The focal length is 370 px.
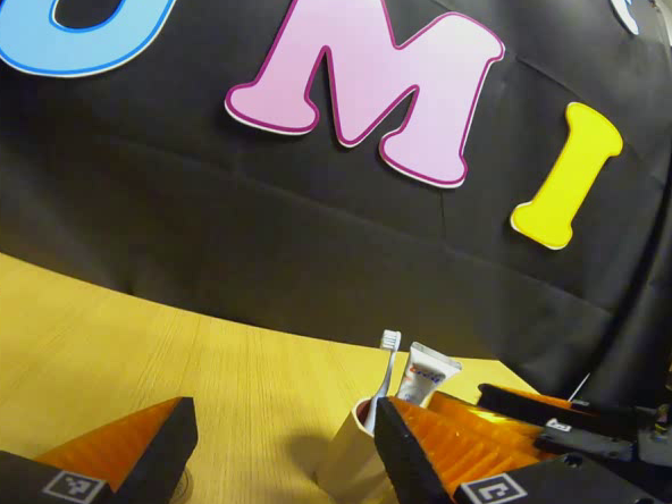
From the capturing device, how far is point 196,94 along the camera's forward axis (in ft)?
1.288

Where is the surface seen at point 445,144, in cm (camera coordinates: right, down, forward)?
(16.4, -17.5, 49.5)

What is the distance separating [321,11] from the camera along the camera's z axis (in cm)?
38.0

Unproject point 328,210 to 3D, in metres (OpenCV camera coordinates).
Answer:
(-0.010, -0.065, 0.502)

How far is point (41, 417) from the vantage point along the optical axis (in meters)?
0.202

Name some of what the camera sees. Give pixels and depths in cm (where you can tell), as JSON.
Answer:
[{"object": "cup", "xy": [345, 472], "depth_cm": 25.2}, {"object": "toothpaste", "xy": [427, 376]}]

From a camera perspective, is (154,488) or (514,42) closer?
(154,488)

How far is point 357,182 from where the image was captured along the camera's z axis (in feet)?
1.618

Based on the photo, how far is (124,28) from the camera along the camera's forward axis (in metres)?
0.317

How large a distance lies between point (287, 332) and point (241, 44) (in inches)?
19.52

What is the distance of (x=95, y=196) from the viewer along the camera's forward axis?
0.414 m

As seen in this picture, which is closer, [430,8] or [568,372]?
[430,8]

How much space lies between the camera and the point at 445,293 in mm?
603

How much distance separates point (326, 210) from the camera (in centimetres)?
50.2

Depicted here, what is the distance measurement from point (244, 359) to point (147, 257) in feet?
0.712

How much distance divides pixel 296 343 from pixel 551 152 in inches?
22.53

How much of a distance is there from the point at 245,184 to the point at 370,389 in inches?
14.33

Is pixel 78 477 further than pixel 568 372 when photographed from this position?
No
